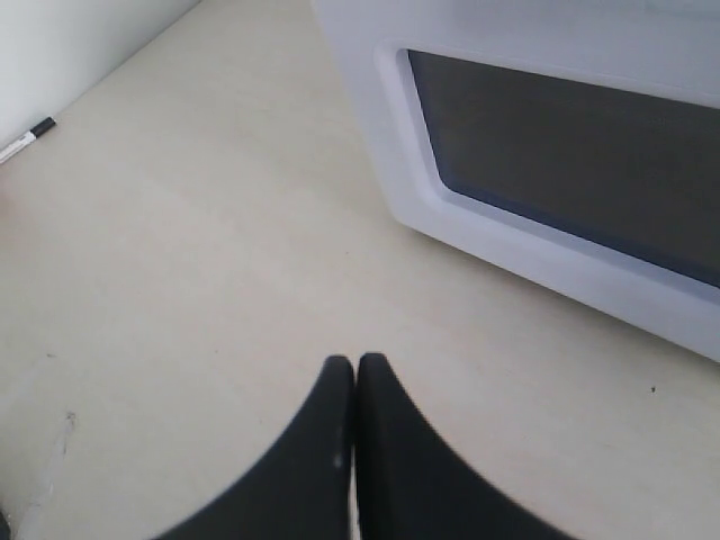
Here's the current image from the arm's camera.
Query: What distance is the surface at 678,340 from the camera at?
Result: 336 millimetres.
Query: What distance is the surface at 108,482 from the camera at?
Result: 430 millimetres.
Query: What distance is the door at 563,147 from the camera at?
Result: 289 millimetres.
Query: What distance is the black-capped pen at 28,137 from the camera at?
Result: 826 millimetres.
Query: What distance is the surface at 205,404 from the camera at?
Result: 446 millimetres.
